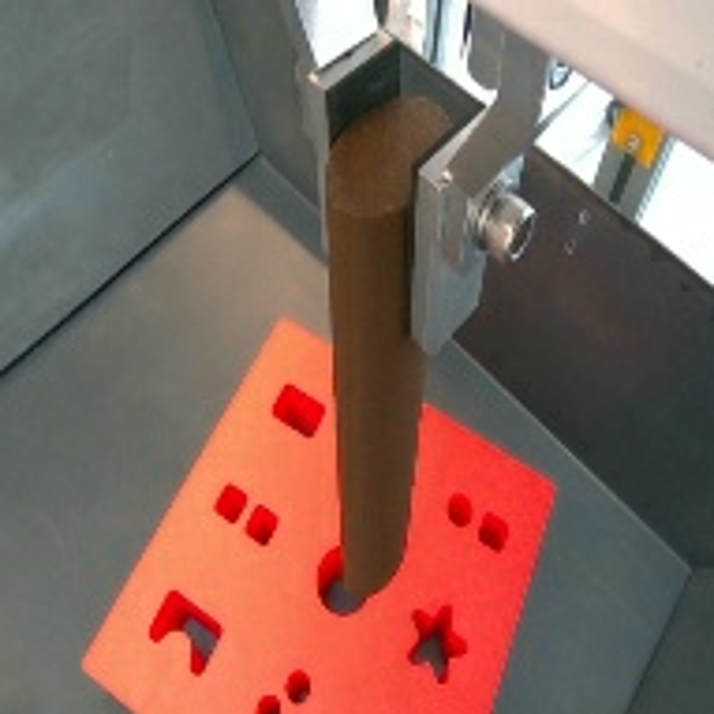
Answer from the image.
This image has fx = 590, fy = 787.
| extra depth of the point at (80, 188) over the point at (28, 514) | 76 mm. |
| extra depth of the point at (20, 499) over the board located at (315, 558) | 66 mm. |
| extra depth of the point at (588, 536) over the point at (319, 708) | 101 mm. |
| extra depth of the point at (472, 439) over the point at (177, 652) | 66 mm. |
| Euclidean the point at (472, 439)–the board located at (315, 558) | 130 mm. |
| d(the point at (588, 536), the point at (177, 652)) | 305 mm. |
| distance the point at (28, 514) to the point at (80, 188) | 214 mm. |
